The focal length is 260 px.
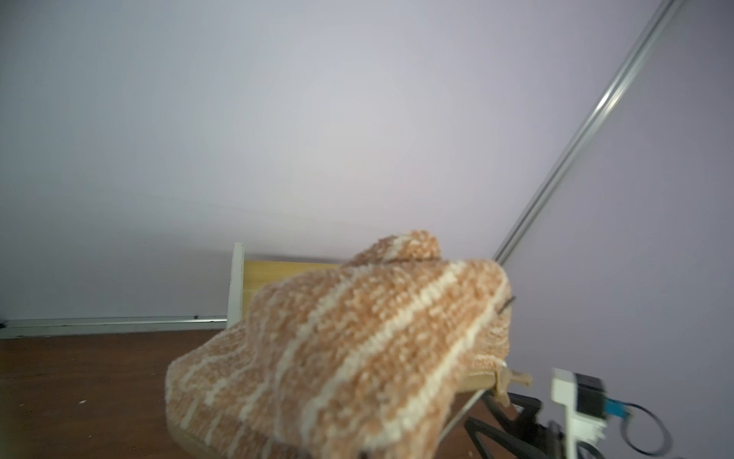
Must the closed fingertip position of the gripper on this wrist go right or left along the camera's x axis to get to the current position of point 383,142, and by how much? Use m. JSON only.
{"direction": "right", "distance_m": 0.034}

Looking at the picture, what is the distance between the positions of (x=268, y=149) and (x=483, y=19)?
452mm

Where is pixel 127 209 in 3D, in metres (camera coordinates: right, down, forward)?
(-0.423, -0.051, 0.452)

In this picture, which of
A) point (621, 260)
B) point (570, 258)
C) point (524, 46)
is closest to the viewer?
point (524, 46)

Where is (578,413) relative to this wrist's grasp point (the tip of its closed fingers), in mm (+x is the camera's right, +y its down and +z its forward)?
(241, 135, 197)

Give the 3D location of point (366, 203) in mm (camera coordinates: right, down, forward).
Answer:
(-1, -78, 605)

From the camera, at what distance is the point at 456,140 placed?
0.585m

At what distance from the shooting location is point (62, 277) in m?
0.473

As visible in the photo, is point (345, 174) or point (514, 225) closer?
point (345, 174)

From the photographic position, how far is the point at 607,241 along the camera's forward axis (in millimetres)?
605

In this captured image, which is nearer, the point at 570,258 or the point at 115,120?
the point at 115,120

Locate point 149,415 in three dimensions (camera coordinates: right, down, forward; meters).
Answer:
(-0.374, 0.283, 0.439)

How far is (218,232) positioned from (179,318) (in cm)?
23.1

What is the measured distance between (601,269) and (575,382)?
451 mm

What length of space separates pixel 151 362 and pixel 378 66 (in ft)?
2.231

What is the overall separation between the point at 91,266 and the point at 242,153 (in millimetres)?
347

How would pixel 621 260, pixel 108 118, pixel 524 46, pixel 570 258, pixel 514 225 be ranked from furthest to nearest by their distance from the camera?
pixel 514 225
pixel 570 258
pixel 621 260
pixel 524 46
pixel 108 118

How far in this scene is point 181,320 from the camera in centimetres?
58.5

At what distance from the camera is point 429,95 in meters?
0.512

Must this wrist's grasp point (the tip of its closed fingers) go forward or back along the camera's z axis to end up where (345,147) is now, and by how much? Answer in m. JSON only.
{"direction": "forward", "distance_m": 0.431}

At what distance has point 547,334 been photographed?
0.702 m

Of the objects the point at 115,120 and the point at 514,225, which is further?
the point at 514,225

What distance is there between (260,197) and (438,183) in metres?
0.413

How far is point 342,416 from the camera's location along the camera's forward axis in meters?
0.064

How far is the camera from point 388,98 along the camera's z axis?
49.5 centimetres

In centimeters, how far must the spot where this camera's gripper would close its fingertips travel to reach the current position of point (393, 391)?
3.1

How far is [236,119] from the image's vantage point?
1.464 feet
